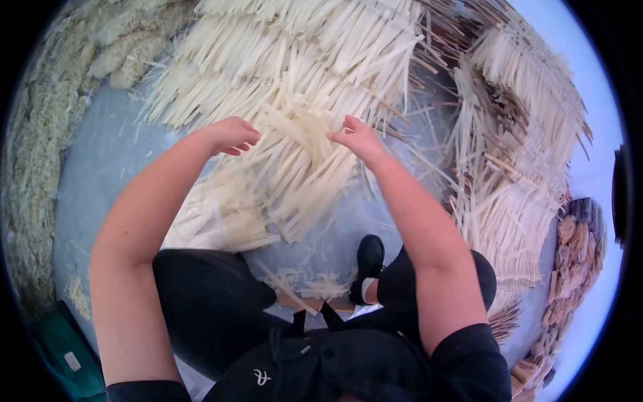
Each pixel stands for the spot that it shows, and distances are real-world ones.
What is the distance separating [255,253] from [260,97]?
524mm

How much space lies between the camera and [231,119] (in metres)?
0.281

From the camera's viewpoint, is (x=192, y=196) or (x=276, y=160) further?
(x=276, y=160)

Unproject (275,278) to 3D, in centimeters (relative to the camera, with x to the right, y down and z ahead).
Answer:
(-15.0, 25.9, 64.2)

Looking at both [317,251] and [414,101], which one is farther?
[414,101]

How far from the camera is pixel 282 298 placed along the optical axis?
633mm

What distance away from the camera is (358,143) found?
364 millimetres

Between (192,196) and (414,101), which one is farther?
(414,101)

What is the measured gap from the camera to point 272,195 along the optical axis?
0.634 meters

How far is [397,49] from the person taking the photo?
553 millimetres

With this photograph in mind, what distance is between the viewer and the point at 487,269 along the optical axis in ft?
0.904

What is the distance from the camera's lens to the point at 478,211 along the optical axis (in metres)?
0.662

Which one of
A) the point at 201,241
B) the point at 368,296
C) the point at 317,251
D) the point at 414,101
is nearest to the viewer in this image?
the point at 201,241

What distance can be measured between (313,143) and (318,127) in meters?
0.055

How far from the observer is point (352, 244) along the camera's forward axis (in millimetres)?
700

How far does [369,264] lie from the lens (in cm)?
62.5

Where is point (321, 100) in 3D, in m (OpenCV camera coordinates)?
(0.003, -0.329, 0.622)

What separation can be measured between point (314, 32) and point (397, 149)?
0.556 m

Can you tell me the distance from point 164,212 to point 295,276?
20.87 inches

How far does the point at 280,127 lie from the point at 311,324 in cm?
66.8

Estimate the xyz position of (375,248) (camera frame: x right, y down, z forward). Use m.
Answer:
(0.182, 0.160, 0.662)

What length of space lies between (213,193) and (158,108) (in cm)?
53.4

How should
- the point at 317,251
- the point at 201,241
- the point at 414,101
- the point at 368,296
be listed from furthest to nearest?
the point at 414,101
the point at 317,251
the point at 368,296
the point at 201,241
